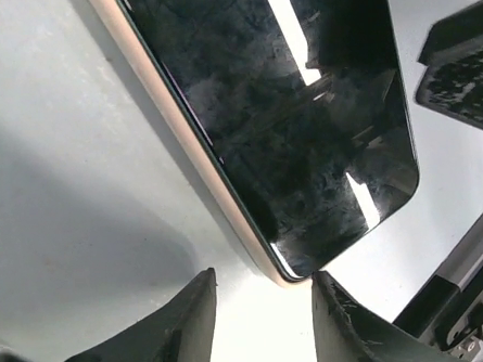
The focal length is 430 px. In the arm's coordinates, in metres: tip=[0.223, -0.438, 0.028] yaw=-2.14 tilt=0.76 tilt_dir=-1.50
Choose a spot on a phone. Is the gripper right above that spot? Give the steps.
Phone: pixel (267, 63)
Where the gripper would land: (236, 260)
Offset right in the image: about 0.003 m
Offset up in the image: about 0.072 m
Image right, in the arm's axes = (cos(yaw), sin(yaw)) = (cos(-2.14), sin(-2.14)) = (-0.539, -0.842)
Image up, in the arm's axes = (-sin(yaw), cos(yaw)) = (0.842, -0.539)
Move = offset right * image right + offset up * image up = 0.003 * (-0.539, -0.842) + 0.072 * (0.842, -0.539) = (0.059, -0.041) m
Target = tip + move = (0.223, -0.438) + (0.059, -0.041) = (0.282, -0.479) m
Length of the move = sqrt(0.059^2 + (-0.041)^2) = 0.072 m
Lined up (within 0.02 m)? 0.072 >= 0.02, so no
